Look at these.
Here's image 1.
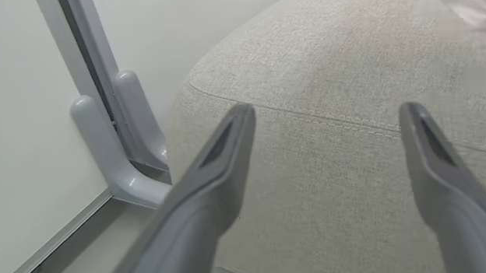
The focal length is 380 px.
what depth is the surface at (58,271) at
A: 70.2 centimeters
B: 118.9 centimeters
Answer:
A
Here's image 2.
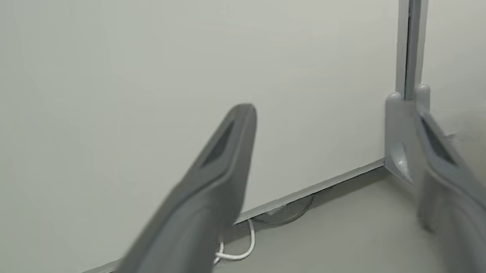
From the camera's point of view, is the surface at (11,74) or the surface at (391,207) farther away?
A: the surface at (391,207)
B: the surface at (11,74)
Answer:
A
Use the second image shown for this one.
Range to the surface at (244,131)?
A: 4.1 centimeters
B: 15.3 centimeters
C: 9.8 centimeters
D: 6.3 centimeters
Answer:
C
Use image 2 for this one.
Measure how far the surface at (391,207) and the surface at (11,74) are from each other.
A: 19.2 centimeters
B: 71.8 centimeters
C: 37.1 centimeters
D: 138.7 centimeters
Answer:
B
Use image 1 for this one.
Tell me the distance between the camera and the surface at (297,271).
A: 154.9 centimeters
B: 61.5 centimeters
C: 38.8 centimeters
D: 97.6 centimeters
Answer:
C
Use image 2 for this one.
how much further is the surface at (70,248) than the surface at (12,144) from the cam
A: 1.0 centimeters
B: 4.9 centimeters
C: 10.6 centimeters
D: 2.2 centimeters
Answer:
C
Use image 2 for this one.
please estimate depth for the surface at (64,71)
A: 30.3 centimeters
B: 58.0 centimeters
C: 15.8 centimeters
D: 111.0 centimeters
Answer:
B
